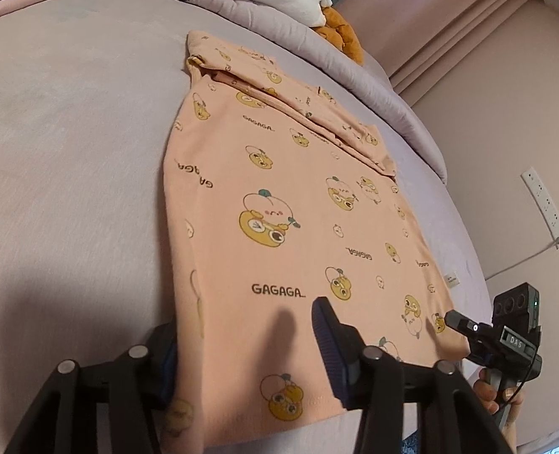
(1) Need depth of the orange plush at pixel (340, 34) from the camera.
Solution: 24.7 in
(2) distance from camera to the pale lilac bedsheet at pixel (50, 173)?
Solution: 3.4 in
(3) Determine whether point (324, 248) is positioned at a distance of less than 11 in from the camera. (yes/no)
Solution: yes
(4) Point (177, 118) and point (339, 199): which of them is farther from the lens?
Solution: point (339, 199)
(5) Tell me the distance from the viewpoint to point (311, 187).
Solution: 8.2 in
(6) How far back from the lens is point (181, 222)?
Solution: 4.5 in
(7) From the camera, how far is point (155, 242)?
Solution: 4.2 in
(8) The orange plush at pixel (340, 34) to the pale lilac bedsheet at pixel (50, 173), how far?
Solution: 33.4 in
